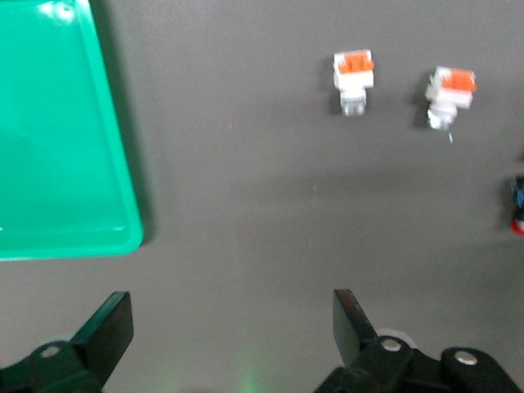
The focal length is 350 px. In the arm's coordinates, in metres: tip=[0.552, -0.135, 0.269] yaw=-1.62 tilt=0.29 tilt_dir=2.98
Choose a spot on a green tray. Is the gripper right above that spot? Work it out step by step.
Green tray: at (52, 196)
Spot straight below the gripper: (254, 149)
Gap right in the image ≈ -0.270 m
Gap up in the image ≈ -0.061 m
Image right, in the arm's axes = (cos(yaw), sin(yaw)) = (cos(-1.62), sin(-1.62)) = (-0.049, -0.999)
Image up, in the arm's axes = (-sin(yaw), cos(yaw)) = (0.999, -0.049)
Move = gap right · image right + gap up · image up = -0.270 · (-0.049, -0.999) + (-0.061) · (0.999, -0.049) = (-0.048, 0.273) m
Target = tip + move = (0.552, -0.135) + (-0.048, 0.273) = (0.504, 0.138) m
Length of the move = √((-0.048)² + 0.273²) = 0.277 m
Lined up (within 0.02 m)? 0.277 ≥ 0.02, so no
